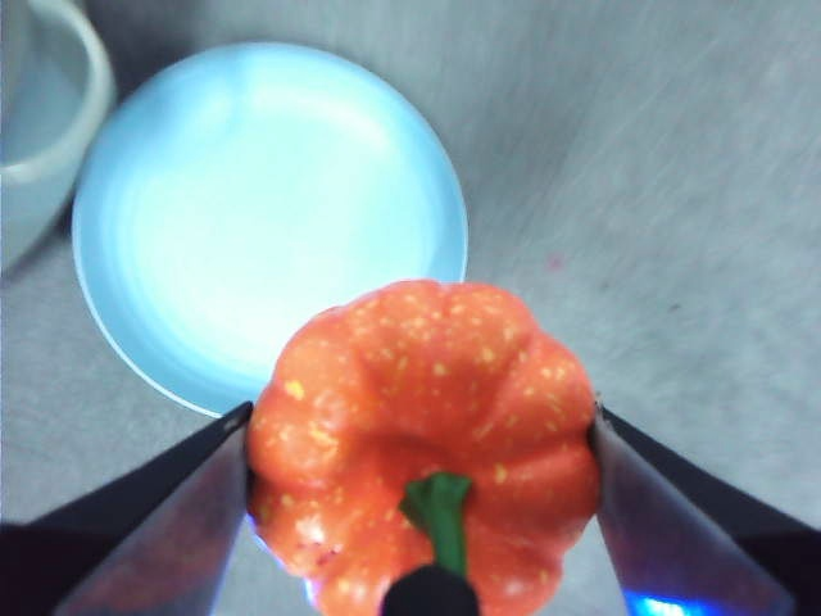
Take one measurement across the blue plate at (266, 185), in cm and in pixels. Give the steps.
True size: about 19.8 cm
Opposite edges: (88, 305), (419, 113)
Size in pixels = sqrt((419 - 88)^2 + (305 - 113)^2) = 383 px
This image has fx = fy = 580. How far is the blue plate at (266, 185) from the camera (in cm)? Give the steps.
Distance = focal length * true size / size in pixels = 580 * 19.8 / 383 = 30.0 cm
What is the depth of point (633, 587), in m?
0.108
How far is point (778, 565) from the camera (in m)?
0.072
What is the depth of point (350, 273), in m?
0.335
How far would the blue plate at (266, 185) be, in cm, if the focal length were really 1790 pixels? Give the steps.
Distance = focal length * true size / size in pixels = 1790 * 19.8 / 383 = 92.5 cm
